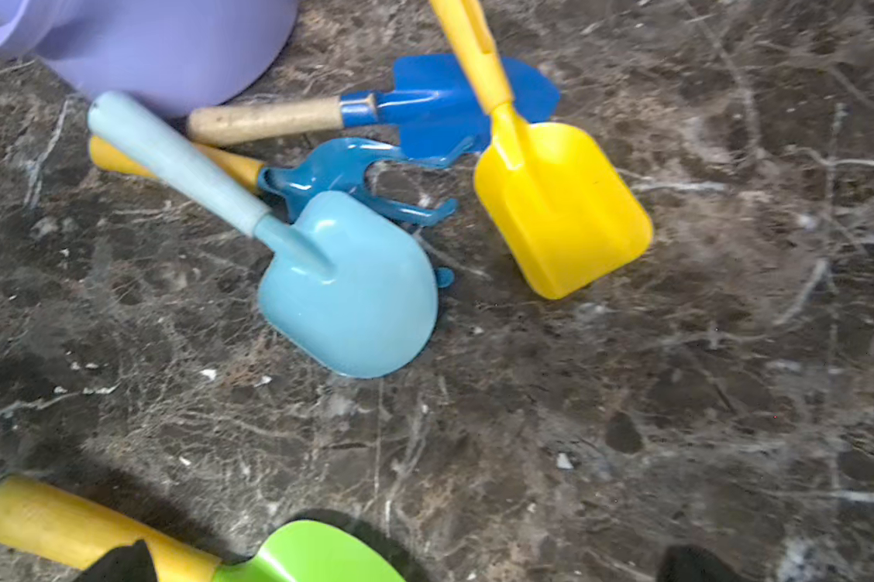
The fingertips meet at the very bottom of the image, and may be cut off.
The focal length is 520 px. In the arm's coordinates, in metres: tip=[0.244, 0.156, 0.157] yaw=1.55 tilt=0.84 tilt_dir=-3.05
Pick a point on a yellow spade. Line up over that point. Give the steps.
Yellow spade: pixel (569, 216)
Where the gripper would land: (445, 516)
Offset right in the picture ≈ 0.068 m
Offset up in the picture ≈ 0.133 m
Picture right, in the arm's axes = (cos(yaw), sin(yaw)) = (cos(1.55), sin(1.55)) = (0.021, 1.000)
Picture up, in the arm's axes = (-sin(yaw), cos(yaw)) = (-1.000, 0.021)
Move = offset right · picture right + offset up · picture up = 0.068 · (0.021, 1.000) + 0.133 · (-1.000, 0.021) = (-0.132, 0.071) m
Goal = tip + move = (0.244, 0.156) + (-0.132, 0.071) = (0.112, 0.227) m
Length of the move = √((-0.132)² + 0.071²) = 0.150 m
Lined up before moving (within 0.02 m)? 0.150 ≥ 0.02, so no
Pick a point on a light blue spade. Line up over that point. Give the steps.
Light blue spade: pixel (347, 293)
Where the gripper would land: (445, 516)
Offset right in the picture ≈ -0.047 m
Offset up in the picture ≈ 0.098 m
Picture right, in the arm's axes = (cos(yaw), sin(yaw)) = (cos(1.55), sin(1.55)) = (0.021, 1.000)
Picture up, in the arm's axes = (-sin(yaw), cos(yaw)) = (-1.000, 0.021)
Move = offset right · picture right + offset up · picture up = -0.047 · (0.021, 1.000) + 0.098 · (-1.000, 0.021) = (-0.099, -0.045) m
Goal = tip + move = (0.244, 0.156) + (-0.099, -0.045) = (0.145, 0.111) m
Length of the move = √((-0.099)² + (-0.045)²) = 0.109 m
Lined up before moving (within 0.02 m)? 0.109 ≥ 0.02, so no
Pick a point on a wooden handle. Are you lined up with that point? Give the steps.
Wooden handle: pixel (37, 519)
Where the gripper would land: (445, 516)
Offset right in the picture ≈ -0.169 m
Offset up in the picture ≈ -0.001 m
Picture right, in the arm's axes = (cos(yaw), sin(yaw)) = (cos(1.55), sin(1.55)) = (0.021, 1.000)
Picture up, in the arm's axes = (-sin(yaw), cos(yaw)) = (-1.000, 0.021)
Move = offset right · picture right + offset up · picture up = -0.169 · (0.021, 1.000) + (-0.001) · (-1.000, 0.021) = (-0.003, -0.169) m
Goal = tip + move = (0.244, 0.156) + (-0.003, -0.169) = (0.241, -0.013) m
Length of the move = √((-0.003)² + (-0.169)²) = 0.169 m
Lined up (within 0.02 m)? 0.169 ≥ 0.02, so no
